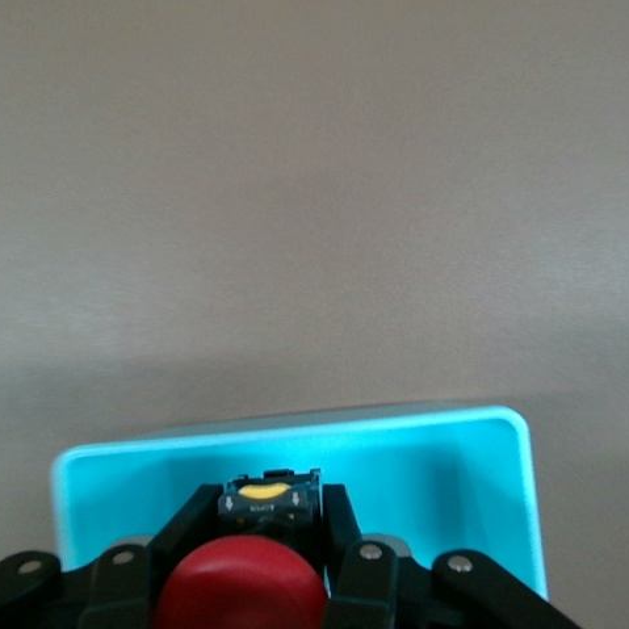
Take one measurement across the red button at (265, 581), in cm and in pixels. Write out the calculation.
Actual span ≈ 3.2 cm
Endpoints: (167, 581), (322, 581)
Span in pixels = 322 - 167 = 155 px
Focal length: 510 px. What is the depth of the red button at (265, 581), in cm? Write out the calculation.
Distance from the camera = focal length · actual span / span in pixels = 510 · 3.2 / 155 = 10.5 cm
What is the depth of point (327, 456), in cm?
21.8
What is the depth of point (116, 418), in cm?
22.6
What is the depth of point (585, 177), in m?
0.21
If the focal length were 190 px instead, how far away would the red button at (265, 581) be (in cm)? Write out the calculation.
Distance from the camera = focal length · actual span / span in pixels = 190 · 3.2 / 155 = 3.9 cm
